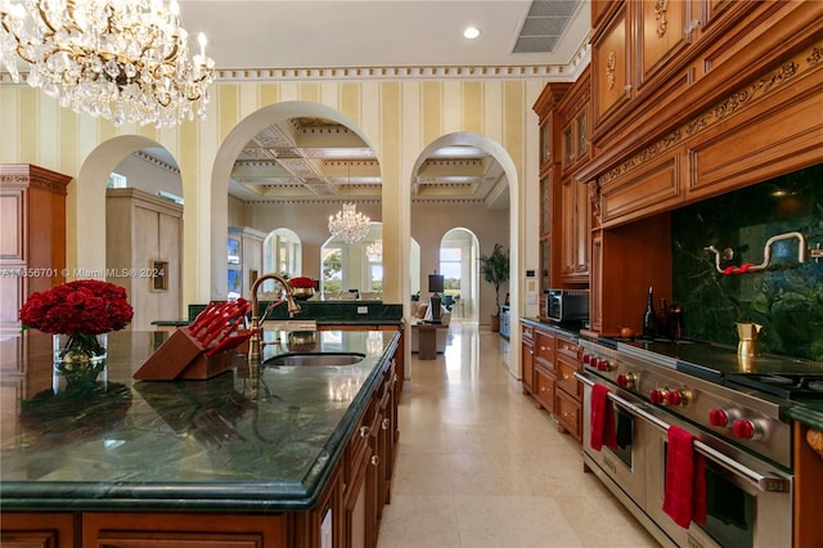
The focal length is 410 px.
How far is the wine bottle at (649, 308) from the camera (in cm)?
262.7
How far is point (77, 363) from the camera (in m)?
1.712
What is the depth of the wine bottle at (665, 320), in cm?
264.3
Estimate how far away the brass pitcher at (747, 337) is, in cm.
196.0
